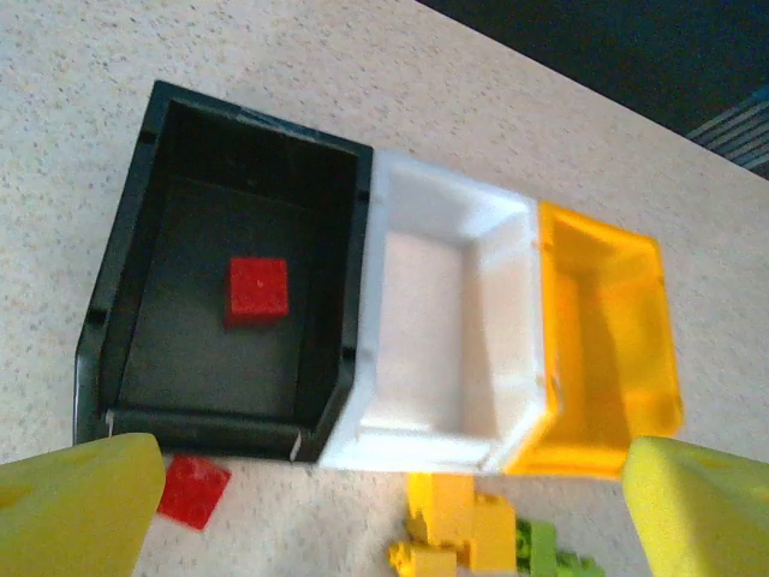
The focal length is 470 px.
Prompt: Poking the yellow bin at (x=609, y=354) so it moves away from the image's vertical centre line: left or right side? Answer in JSON.
Response: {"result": "left"}

Prompt: If you stood in front of the camera looking at it, would the red cube lego at (x=257, y=299) be on your left? Answer in JSON.
Response: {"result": "no"}

Prompt: Tapping the yellow bin at (x=609, y=354) on its right edge sends it which way, away from the centre or toward the centre of the image? Answer in JSON.
Response: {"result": "toward the centre"}

Prompt: If the photo were rotated a quarter turn counterclockwise, would the red cube lego at (x=257, y=299) end up nearer the bottom or top? Answer in JSON.
Response: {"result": "bottom"}

